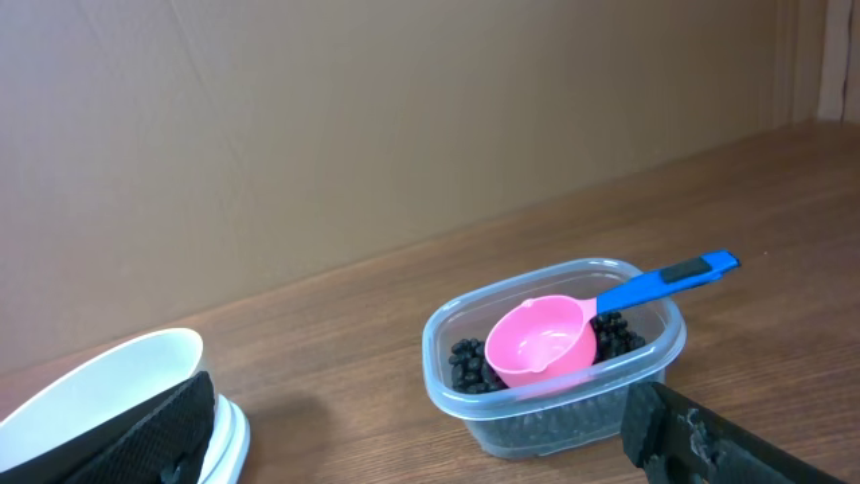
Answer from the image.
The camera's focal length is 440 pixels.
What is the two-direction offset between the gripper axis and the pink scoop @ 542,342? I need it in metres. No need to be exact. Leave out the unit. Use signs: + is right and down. (0.08, 0.12)
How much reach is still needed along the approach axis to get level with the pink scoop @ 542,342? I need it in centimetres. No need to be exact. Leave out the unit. 18
